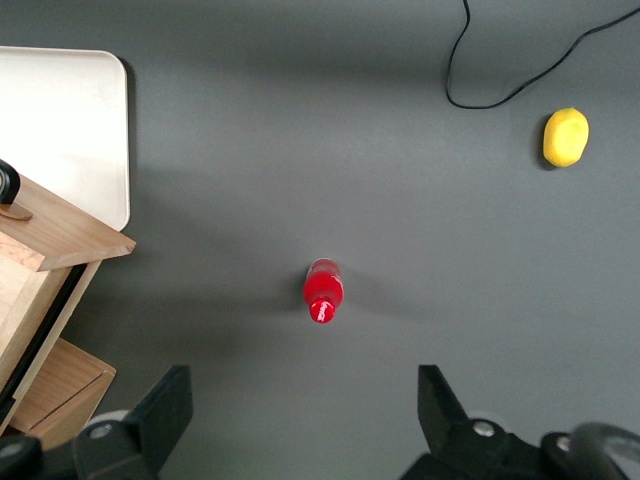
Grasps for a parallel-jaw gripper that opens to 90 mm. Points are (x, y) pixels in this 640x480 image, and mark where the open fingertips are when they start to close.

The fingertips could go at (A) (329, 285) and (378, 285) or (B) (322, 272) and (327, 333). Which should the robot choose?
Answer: B

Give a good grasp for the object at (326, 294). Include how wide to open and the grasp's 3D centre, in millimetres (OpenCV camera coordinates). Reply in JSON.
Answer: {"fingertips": [[298, 297], [347, 298]], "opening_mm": 56, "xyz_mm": [-2, 67, 448]}

